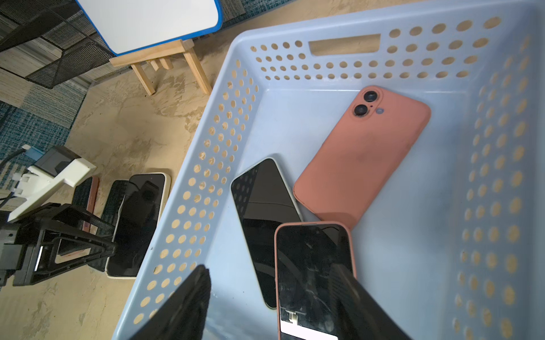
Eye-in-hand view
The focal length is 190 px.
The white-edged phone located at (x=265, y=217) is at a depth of 22.8 centimetres.
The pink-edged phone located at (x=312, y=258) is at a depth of 18.9 centimetres.
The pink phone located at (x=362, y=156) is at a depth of 20.3 centimetres.
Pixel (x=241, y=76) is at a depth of 25.1 centimetres.
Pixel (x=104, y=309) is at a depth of 30.7 centimetres.
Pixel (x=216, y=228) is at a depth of 25.9 centimetres.
